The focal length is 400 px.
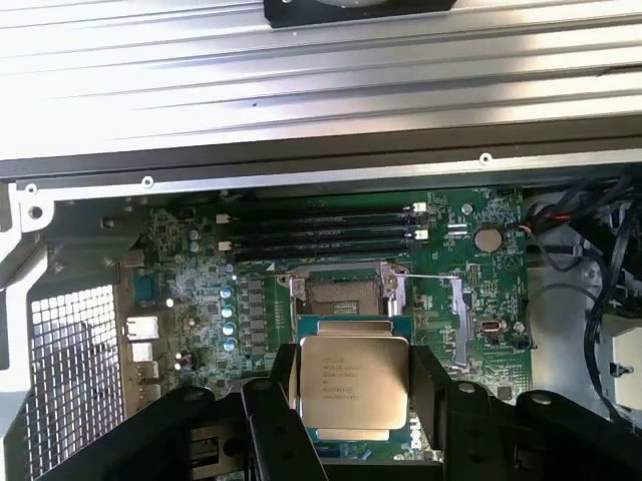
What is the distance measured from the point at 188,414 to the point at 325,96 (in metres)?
0.290

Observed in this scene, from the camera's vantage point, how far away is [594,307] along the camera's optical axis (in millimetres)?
261

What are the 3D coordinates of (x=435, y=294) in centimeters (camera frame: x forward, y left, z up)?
(30.7, -9.0, -3.8)

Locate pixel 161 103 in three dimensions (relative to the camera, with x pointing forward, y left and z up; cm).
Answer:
(33.7, 13.7, 12.2)

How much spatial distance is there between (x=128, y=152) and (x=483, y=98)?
279 mm

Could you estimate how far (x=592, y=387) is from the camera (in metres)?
0.314

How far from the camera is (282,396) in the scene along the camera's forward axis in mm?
99

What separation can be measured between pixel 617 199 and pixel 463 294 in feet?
0.433

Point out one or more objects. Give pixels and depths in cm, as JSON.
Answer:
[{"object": "black memory sticks", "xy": [321, 231], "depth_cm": 30.8}, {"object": "cpu", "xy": [354, 379], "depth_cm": 13.8}]

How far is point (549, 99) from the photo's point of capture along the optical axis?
0.320 metres

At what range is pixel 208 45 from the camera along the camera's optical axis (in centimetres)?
33.2

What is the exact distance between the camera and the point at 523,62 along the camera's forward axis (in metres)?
0.319

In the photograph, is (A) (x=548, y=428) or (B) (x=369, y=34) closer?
(A) (x=548, y=428)

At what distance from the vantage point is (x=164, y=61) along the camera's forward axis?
0.335 metres

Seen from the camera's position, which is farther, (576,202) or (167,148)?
(576,202)

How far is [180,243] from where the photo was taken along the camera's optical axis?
31.5cm

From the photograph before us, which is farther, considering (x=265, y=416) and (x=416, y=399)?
(x=416, y=399)

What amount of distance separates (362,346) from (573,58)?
0.321 metres
